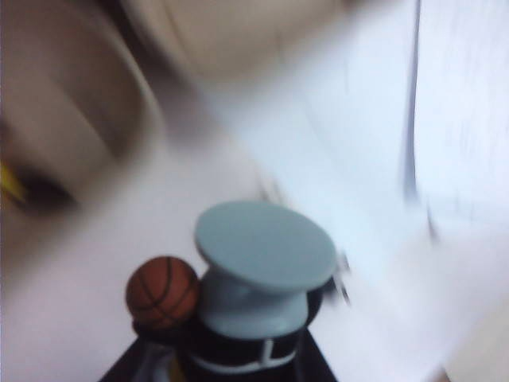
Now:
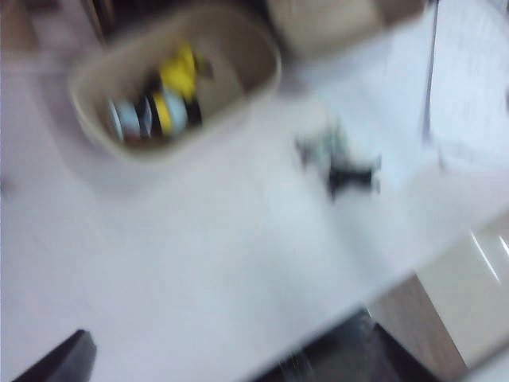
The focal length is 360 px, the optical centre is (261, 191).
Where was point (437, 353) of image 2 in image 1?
hidden
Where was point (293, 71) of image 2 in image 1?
[195, 99]
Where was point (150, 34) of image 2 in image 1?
out of view
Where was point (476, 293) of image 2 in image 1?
hidden
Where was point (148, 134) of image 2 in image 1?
out of view
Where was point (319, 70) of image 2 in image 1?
[240, 93]
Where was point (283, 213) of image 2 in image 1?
hidden
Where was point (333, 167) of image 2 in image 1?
hidden
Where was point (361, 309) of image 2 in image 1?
out of view
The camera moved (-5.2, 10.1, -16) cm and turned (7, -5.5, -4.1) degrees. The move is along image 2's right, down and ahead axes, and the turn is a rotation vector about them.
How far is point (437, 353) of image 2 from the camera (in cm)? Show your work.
In image 1: hidden, so can't triangulate
Depth ~ 115.9 cm
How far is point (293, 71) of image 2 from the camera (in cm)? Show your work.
In image 1: (195, 99)
Lens distortion: small
Without the rotation = (195, 99) rotated by (-7, 5.5, 4.1) degrees = (236, 142)
Shift in y = 142 - 71 = 71 px
Pixels from centre = 142 - 191 = -49 px
Depth = (focal length * move down - pixels from centre * move ahead) / shift = (360 * 10.1 - (-49) * (-16)) / 71 = (3636 - 784) / 71 = 2852 / 71 = 40.2 cm
